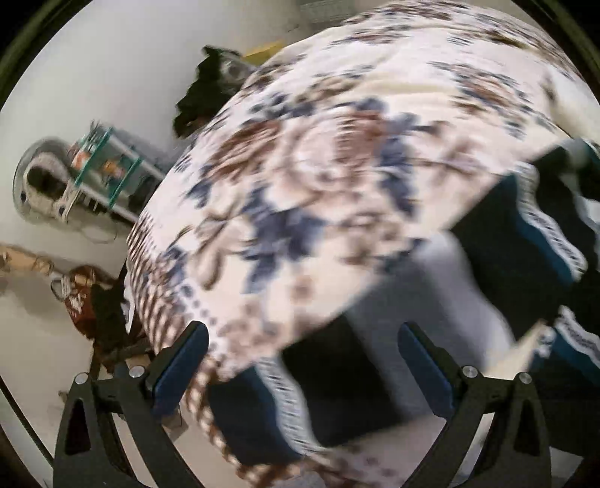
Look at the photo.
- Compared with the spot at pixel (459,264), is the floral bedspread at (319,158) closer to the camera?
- no
